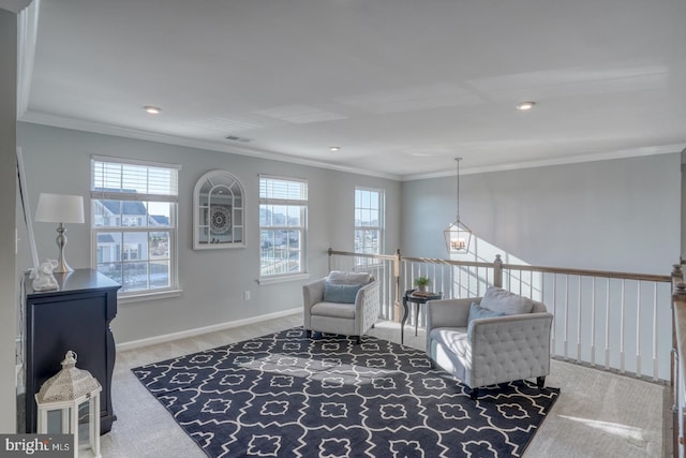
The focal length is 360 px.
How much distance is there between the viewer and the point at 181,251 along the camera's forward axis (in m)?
4.58

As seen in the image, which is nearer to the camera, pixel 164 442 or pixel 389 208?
pixel 164 442

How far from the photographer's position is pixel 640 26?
1926 millimetres

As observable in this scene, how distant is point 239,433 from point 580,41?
328 cm

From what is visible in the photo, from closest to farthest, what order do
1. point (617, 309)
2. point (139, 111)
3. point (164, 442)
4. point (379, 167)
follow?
point (164, 442)
point (139, 111)
point (617, 309)
point (379, 167)

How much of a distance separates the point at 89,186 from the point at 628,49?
15.8 feet

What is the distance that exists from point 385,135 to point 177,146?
2.60 m

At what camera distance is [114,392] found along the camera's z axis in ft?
10.2

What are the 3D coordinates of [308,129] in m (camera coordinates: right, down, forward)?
(-0.39, -1.13, 4.08)

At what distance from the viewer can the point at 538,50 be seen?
2.20 metres

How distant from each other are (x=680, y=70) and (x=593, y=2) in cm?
134

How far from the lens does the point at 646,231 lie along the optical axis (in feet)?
16.3

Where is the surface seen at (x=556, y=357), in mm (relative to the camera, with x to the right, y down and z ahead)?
(2381, 1432, 4020)

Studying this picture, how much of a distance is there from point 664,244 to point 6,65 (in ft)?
22.1

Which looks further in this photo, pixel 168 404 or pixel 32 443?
pixel 168 404

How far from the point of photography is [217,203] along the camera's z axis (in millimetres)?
4887

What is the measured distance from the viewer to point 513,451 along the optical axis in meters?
2.30

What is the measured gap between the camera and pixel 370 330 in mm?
4910

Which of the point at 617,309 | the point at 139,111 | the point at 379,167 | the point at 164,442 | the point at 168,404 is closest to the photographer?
the point at 164,442

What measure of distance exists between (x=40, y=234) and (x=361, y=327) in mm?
3499

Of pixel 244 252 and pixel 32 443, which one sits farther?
pixel 244 252

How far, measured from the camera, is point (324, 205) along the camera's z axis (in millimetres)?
6301

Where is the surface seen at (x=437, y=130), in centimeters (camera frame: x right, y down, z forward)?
(107, -111, 407)
